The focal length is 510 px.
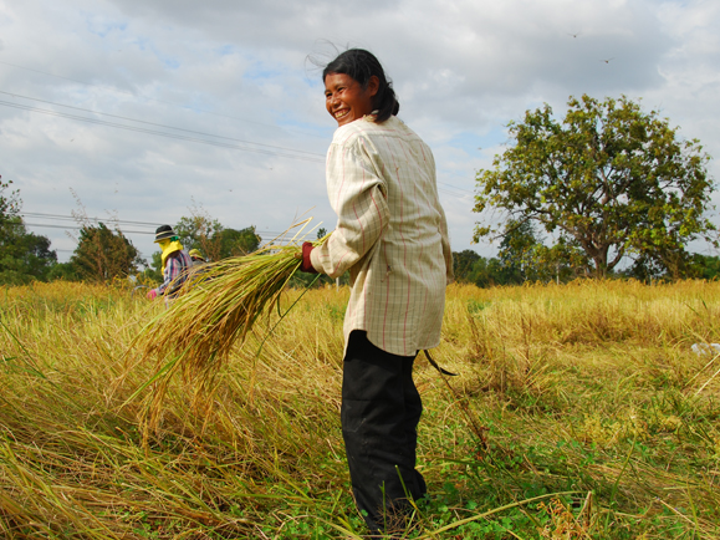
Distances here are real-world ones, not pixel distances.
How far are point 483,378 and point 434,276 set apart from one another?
1.79 meters

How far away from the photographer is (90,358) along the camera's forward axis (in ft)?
8.39

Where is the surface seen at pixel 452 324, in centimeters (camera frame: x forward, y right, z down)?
(553, 99, 58)

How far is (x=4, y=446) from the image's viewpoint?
1.74 metres

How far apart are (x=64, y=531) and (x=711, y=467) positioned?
235cm

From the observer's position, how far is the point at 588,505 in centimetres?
152

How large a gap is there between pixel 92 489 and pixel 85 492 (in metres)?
0.04

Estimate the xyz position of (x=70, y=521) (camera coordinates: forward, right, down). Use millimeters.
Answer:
(1484, -859, 747)

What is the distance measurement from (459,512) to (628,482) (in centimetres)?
68

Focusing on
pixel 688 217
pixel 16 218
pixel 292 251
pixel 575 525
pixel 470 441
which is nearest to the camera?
pixel 575 525

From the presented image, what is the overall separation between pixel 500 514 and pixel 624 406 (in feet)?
5.12

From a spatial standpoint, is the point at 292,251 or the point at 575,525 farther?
the point at 292,251

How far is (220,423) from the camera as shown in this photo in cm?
217

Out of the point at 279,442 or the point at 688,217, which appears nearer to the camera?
the point at 279,442

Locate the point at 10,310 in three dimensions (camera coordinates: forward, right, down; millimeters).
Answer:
(3554, -2492, 288)

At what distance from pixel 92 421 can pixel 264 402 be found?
0.77 meters

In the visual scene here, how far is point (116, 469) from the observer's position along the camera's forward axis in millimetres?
1833

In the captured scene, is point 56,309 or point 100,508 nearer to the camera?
point 100,508

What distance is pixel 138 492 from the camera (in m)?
1.80

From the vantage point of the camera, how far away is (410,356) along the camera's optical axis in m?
1.63

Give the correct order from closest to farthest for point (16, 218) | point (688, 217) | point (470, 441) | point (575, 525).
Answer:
1. point (575, 525)
2. point (470, 441)
3. point (688, 217)
4. point (16, 218)

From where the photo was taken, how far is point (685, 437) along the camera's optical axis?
95.0 inches

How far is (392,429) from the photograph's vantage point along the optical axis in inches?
61.2
